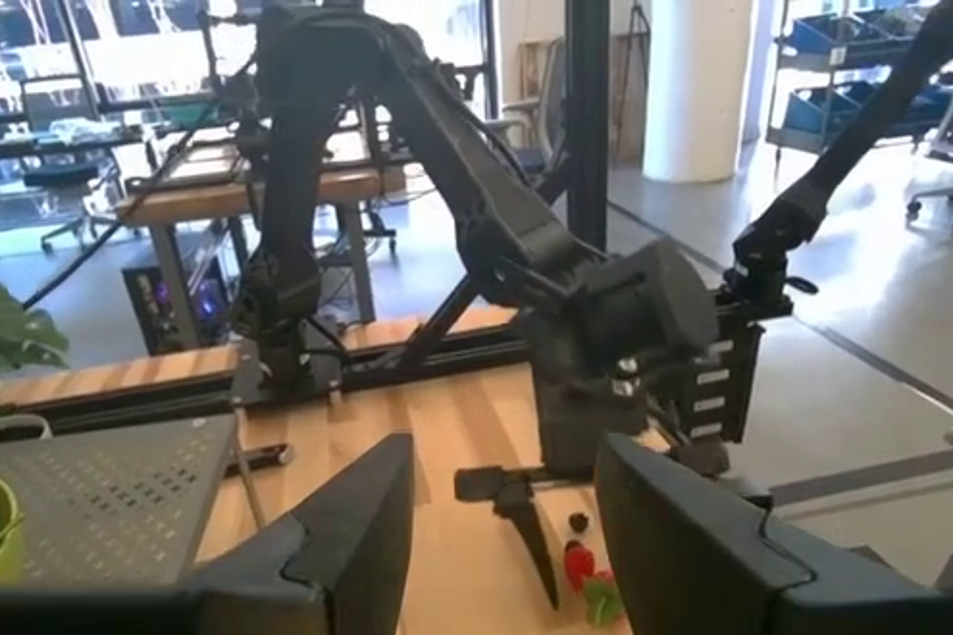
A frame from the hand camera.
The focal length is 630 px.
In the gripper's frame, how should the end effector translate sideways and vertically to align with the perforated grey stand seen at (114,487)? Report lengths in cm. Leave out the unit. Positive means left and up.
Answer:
(22.4, -15.4)
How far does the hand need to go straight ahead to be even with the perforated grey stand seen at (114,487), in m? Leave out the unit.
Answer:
0.234
